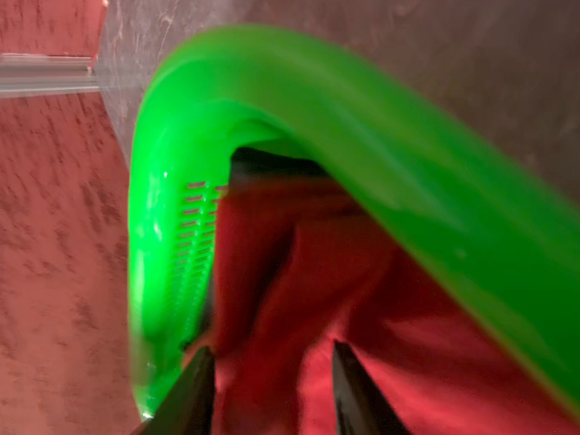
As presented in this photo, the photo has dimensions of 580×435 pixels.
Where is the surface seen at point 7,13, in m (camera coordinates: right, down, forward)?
(-0.304, -0.204, 0.273)

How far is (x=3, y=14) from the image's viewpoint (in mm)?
272

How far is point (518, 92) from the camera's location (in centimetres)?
10.1

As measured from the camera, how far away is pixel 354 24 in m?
0.130

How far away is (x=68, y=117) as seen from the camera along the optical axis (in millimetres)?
445

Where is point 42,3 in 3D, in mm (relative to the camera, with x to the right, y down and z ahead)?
(-271, -218, 279)

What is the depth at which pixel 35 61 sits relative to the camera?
350mm

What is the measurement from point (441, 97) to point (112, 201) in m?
0.512

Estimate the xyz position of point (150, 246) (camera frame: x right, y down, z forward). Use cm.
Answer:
(-7.4, 1.4, 14.5)

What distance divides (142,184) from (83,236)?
16.22 inches

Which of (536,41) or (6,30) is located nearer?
(536,41)

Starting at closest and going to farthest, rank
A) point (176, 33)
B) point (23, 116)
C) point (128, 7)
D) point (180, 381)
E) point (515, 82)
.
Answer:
point (180, 381) < point (515, 82) < point (176, 33) < point (128, 7) < point (23, 116)

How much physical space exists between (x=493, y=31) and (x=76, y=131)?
1.843 feet

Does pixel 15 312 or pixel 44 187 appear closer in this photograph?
pixel 15 312

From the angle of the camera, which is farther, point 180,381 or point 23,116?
point 23,116

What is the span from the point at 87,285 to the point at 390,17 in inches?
19.98

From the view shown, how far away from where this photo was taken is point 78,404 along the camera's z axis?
400mm

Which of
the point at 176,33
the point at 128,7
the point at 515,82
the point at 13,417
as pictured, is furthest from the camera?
the point at 13,417

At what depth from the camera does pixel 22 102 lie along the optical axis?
1.325ft

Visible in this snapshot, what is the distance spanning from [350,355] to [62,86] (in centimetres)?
54.8

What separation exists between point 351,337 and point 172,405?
9.0 centimetres

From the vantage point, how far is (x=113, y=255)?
45.8cm

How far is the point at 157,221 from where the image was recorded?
5.32 inches
